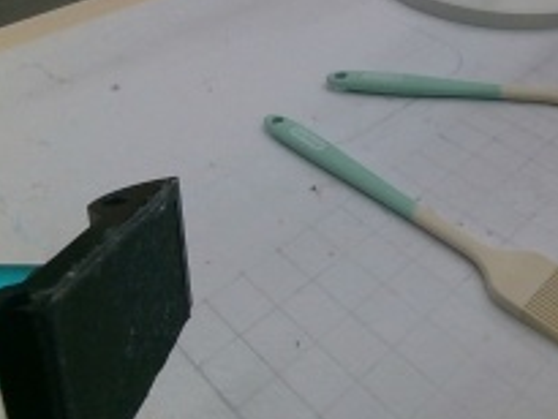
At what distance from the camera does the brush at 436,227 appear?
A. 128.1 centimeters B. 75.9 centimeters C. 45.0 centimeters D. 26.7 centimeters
D

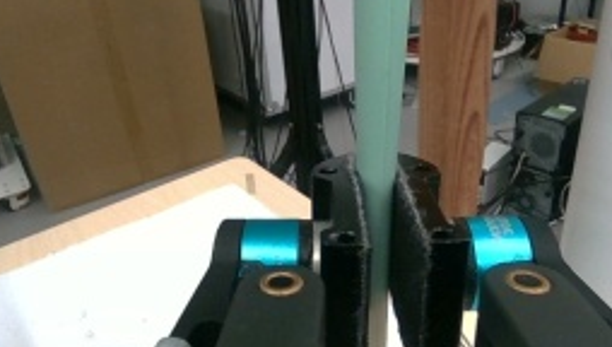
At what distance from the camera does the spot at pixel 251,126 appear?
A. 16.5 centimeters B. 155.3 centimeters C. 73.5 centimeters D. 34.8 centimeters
B

